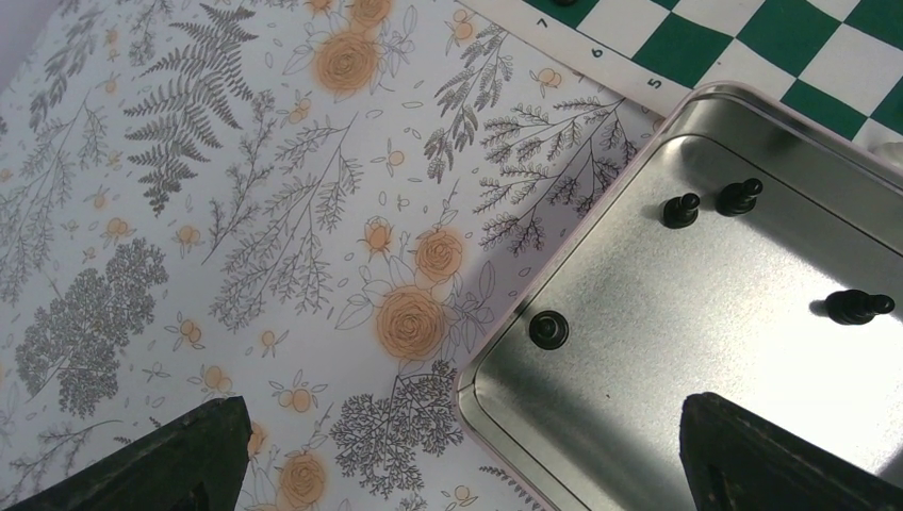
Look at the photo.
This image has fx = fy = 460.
How far forward of the tool tip is the black pawn located at column 738, row 196, along the tool axis? about 0.136 metres
up or down, end-effector frame, gripper line to the board located at column 814, row 50, how far up by 0.067 metres
Looking at this frame, how far are the fingertips from the pawn already there located at column 854, row 306? about 0.203 metres
The gripper tips — how far from the metal tray located at column 688, row 303? about 0.171 metres
Do you need to move left to be aligned with the black pawn located at column 738, row 196? no
How far do you have to raise or lower the gripper, in its own frame, to point straight at the black pawn located at column 738, row 196? up by 0.006 metres
Sideways move to line up with the board located at column 814, row 50, please. right by 0.180 metres
